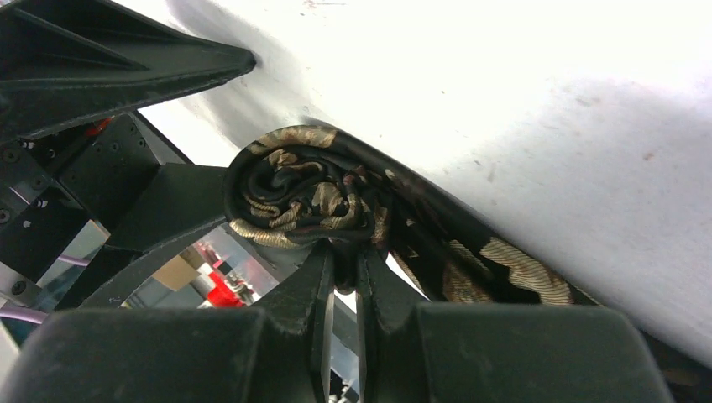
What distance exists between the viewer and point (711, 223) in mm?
67

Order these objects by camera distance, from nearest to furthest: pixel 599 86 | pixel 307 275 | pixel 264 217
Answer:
pixel 599 86
pixel 307 275
pixel 264 217

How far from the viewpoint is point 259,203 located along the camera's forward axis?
14.4 cm

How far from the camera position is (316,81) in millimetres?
126

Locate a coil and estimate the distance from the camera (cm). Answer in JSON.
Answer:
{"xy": [302, 197], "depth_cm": 14.1}

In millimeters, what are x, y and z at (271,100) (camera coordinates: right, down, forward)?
(-36, -44, 160)

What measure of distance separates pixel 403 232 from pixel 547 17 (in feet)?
0.277

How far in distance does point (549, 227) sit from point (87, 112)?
5.89 inches

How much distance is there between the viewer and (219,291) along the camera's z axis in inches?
41.90

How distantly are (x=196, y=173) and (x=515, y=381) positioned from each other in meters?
0.206

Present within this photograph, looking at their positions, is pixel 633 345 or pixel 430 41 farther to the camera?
pixel 430 41

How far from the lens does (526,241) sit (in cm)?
10.5

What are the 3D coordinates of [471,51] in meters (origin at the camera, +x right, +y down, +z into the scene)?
(0.026, -0.032, 0.078)

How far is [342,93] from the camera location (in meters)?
0.120

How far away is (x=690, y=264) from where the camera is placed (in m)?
0.075

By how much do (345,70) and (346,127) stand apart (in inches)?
0.98

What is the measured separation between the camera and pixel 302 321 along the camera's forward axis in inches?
2.47

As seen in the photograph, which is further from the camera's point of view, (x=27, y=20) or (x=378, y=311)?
(x=27, y=20)
